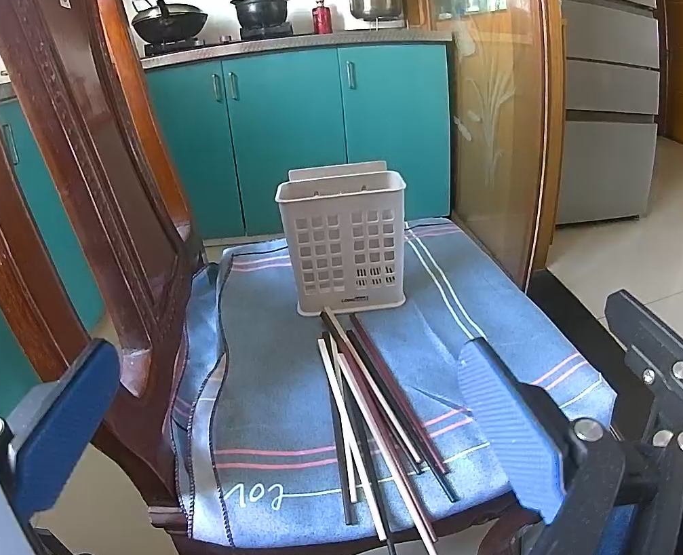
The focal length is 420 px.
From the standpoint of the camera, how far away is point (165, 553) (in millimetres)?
585

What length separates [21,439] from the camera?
0.206 feet

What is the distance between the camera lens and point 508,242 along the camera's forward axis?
1.232 m

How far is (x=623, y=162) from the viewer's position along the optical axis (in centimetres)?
147.7

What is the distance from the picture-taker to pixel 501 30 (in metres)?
1.001

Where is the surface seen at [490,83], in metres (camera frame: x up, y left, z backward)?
(0.593, -0.489, -1.160)

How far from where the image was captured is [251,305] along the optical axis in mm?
519

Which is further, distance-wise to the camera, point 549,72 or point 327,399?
point 549,72

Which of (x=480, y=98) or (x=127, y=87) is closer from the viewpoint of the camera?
(x=127, y=87)

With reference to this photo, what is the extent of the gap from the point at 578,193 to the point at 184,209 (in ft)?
5.212

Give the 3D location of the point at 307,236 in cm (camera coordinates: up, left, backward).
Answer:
(4.6, 3.8, -46.3)

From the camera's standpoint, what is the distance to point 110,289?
0.987 ft

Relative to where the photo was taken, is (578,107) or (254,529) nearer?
(254,529)

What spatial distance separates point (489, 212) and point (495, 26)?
1.995ft

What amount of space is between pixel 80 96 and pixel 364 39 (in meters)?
1.263

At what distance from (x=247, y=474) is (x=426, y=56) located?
1.469 metres

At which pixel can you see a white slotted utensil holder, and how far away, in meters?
(342, 243), 0.470 meters

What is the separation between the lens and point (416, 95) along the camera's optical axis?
1.423 m

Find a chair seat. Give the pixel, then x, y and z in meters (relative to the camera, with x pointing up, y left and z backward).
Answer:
(264, 399), at (-0.118, 0.070, -0.383)
